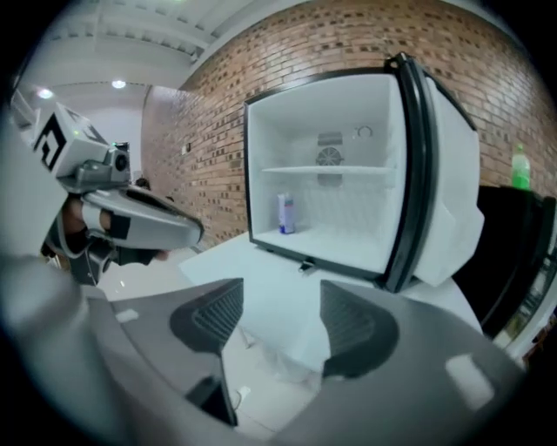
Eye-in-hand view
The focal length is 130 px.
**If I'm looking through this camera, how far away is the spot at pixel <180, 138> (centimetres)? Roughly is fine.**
133 centimetres

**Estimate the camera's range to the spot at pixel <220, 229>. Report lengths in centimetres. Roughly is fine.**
124 centimetres

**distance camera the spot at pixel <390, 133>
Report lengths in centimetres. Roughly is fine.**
22 centimetres

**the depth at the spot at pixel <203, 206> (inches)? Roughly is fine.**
52 inches

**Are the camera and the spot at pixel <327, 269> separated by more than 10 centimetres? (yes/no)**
Yes

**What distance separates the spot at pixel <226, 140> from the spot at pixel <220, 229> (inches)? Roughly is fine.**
32 inches

